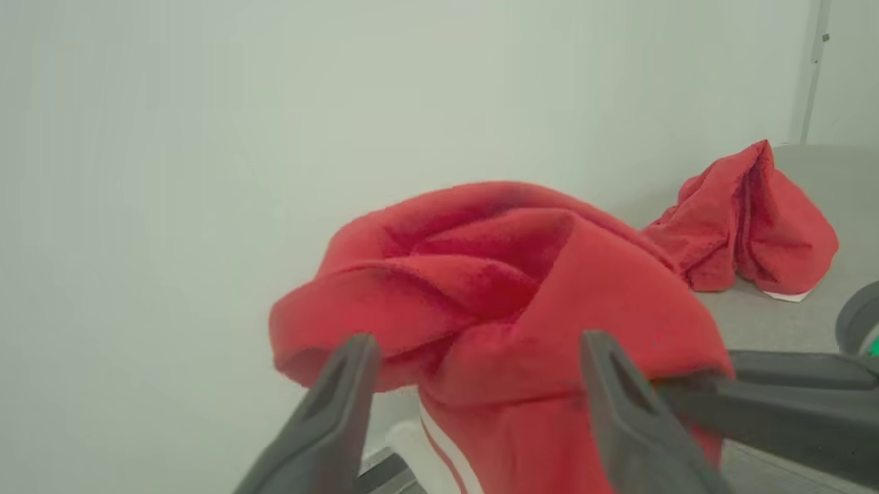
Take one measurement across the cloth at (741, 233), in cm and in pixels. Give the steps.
Actual size ≈ 15.2 cm
Edge pixels: (697, 175), (792, 301)
Apparent size = √((792 − 697)² + (301 − 175)²) = 158 px
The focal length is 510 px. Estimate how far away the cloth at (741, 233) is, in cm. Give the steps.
Depth = focal length × actual size / apparent size = 510 × 15.2 / 158 = 49.1 cm
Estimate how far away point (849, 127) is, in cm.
138.1
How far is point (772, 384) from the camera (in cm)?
14.2
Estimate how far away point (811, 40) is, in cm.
143.5
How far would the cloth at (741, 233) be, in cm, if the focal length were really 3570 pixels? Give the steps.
Depth = focal length × actual size / apparent size = 3570 × 15.2 / 158 = 343.4 cm
